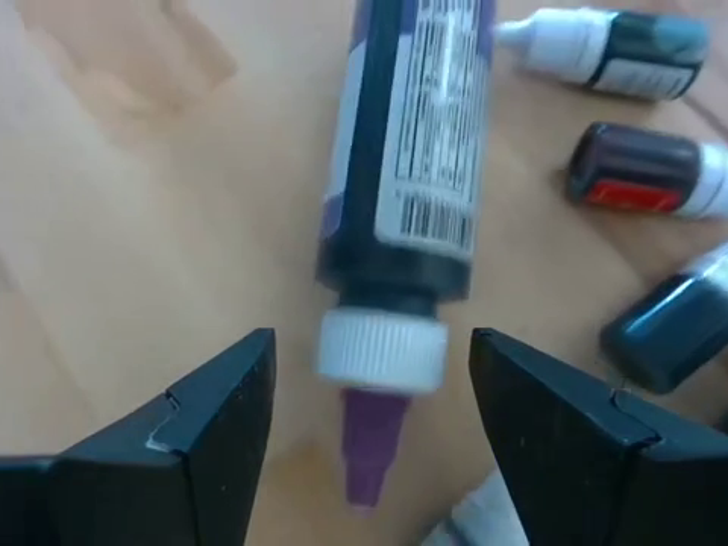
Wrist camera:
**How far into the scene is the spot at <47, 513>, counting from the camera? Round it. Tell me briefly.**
3 cm.

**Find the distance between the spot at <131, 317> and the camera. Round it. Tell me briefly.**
I'd estimate 13 cm.

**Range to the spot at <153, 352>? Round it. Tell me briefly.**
13 cm, roughly.

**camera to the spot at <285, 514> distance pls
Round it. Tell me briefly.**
Maybe 12 cm.

